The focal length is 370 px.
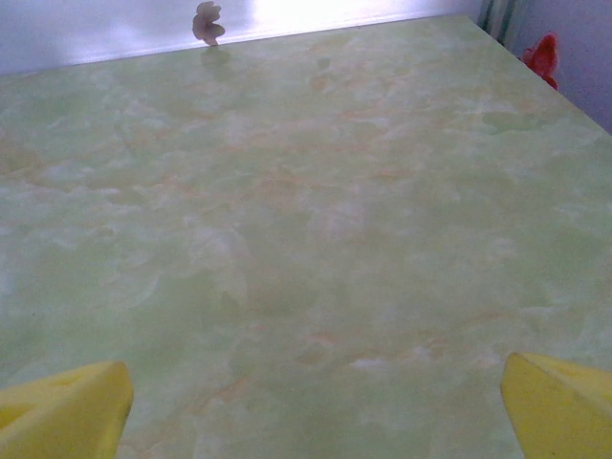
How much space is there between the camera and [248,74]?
1.147ft

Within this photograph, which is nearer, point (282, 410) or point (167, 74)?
point (282, 410)

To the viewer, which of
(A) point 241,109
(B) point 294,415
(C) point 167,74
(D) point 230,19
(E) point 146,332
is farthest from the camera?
(D) point 230,19

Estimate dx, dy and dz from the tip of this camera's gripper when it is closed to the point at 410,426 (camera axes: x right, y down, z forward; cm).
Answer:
(3.9, 4.1, 5.3)

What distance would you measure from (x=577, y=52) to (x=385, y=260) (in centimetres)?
30.1

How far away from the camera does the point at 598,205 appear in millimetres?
216

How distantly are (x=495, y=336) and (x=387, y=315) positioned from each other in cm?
4.9

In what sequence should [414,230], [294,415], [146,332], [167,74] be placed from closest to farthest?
[294,415]
[146,332]
[414,230]
[167,74]

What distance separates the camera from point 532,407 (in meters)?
0.083

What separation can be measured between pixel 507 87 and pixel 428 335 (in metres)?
0.242

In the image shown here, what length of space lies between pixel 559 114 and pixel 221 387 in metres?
0.300

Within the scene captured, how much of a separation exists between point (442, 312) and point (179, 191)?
0.177 m

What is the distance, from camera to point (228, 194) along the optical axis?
0.241 meters

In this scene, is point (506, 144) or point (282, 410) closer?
point (282, 410)

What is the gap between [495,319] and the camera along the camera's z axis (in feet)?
0.569

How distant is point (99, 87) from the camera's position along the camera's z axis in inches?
13.84

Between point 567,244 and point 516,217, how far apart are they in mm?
29

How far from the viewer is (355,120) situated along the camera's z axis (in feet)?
0.946

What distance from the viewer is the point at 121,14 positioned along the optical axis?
366mm

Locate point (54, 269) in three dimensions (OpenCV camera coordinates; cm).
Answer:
(-14.4, 2.2, 21.0)

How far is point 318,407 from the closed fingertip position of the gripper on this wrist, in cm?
7.1

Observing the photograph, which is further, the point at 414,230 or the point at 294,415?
the point at 414,230

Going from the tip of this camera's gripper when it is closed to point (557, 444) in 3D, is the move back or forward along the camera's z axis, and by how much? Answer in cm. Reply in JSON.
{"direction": "back", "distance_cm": 1.8}

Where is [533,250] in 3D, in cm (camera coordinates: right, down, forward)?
(12.1, 1.1, 19.8)

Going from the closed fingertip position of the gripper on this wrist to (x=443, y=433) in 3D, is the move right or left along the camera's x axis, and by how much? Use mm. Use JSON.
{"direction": "right", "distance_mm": 51}

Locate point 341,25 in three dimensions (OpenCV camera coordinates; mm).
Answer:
(36, -225, 406)

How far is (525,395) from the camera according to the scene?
85mm
